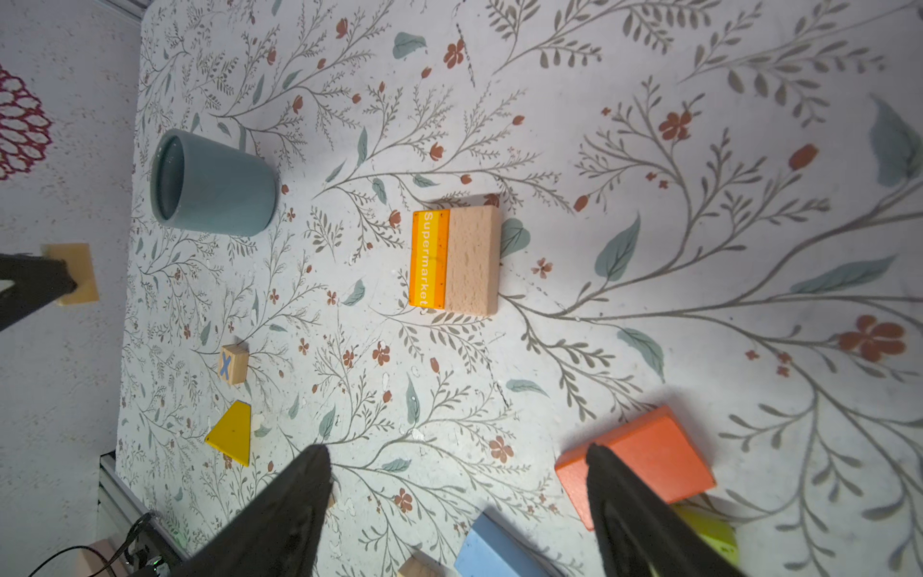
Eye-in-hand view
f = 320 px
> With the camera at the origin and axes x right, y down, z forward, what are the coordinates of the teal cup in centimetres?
(-20.1, -7.4, 26.4)
